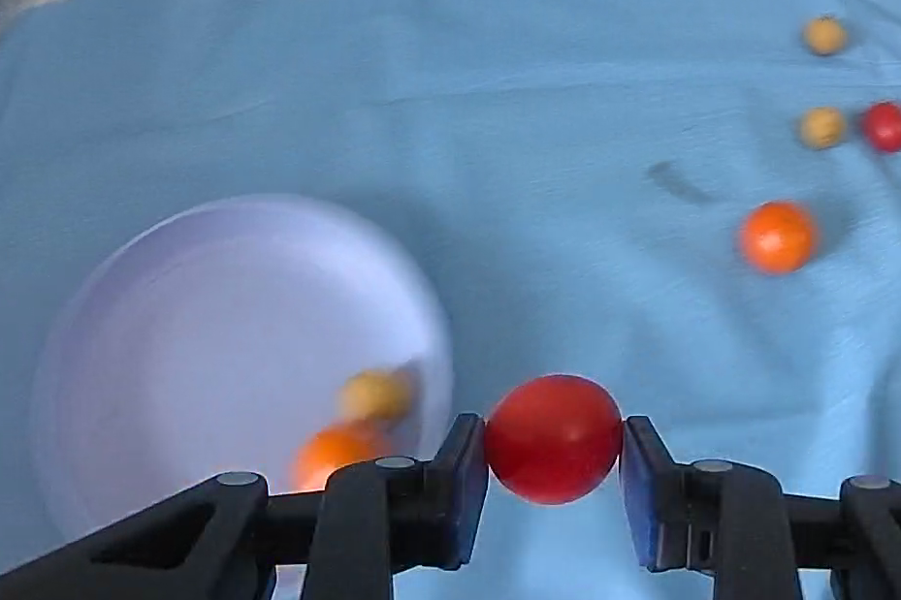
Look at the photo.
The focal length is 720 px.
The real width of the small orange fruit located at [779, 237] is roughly 40 millimetres.
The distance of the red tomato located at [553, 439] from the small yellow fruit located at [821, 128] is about 325 millimetres.
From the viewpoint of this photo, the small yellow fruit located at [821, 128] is 395 millimetres away.
